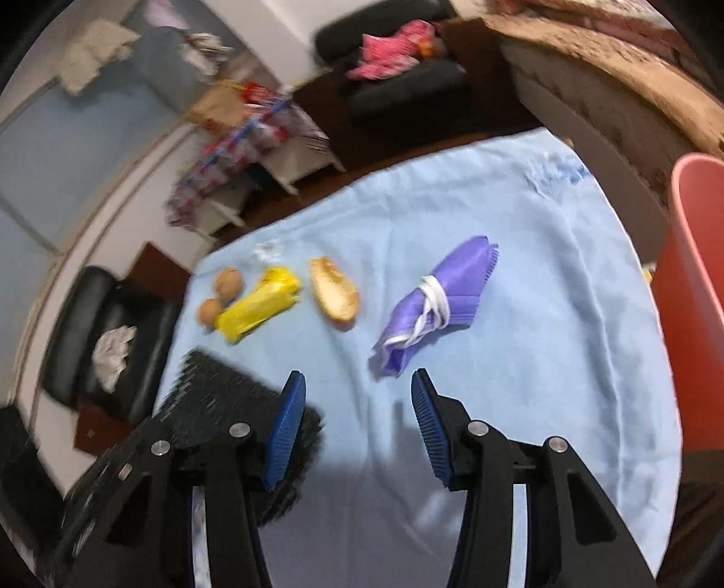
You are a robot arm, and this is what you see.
Q: From where this photo was taken, how far away is the spot at pixel (161, 411)?
A: 0.269 m B: 0.132 m
A: B
Q: From where this photo was taken, how far away is the spot at pixel (511, 95)?
A: 1.144 m B: 0.520 m C: 0.351 m D: 0.771 m
A: D
Q: From where this photo was taken, how far away is the spot at pixel (501, 161)?
A: 0.183 m B: 0.085 m C: 0.395 m
A: A
Q: From where this photo was taken, how far away is the spot at pixel (519, 224)?
A: 0.111 m B: 0.163 m C: 0.351 m D: 0.239 m
A: B
Q: From where this photo was taken, how far away is the spot at pixel (534, 374)?
A: 0.027 m B: 0.013 m C: 0.058 m D: 0.121 m
A: D
Q: From where this photo was taken, how far away is the spot at pixel (467, 337)?
A: 0.281 m B: 0.152 m
A: B
Q: Could you estimate how far the spot at pixel (162, 118) is from the camera?
A: 3.025 m B: 0.656 m C: 1.409 m
A: C
